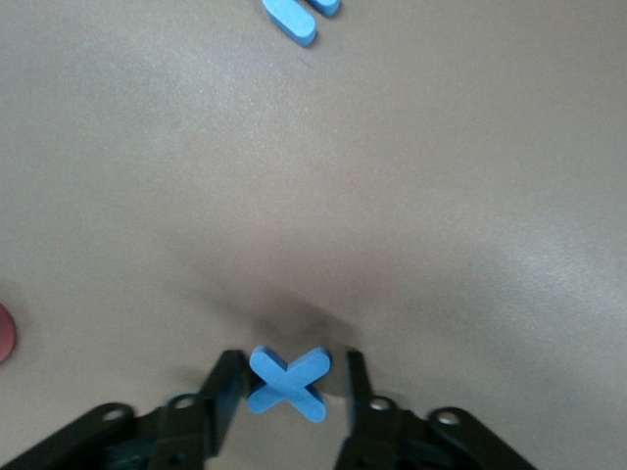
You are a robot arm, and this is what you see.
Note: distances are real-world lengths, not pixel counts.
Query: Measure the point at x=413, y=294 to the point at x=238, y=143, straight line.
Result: About 9.0 centimeters
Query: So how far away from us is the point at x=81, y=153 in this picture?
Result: About 14.5 centimeters
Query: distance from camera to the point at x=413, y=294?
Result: About 15.1 centimeters
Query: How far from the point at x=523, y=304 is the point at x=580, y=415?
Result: About 5.5 centimeters
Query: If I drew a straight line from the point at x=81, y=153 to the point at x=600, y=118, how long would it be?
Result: About 19.8 centimeters
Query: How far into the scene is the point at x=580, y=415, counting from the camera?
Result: About 15.8 centimeters
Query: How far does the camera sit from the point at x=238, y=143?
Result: About 14.4 centimeters
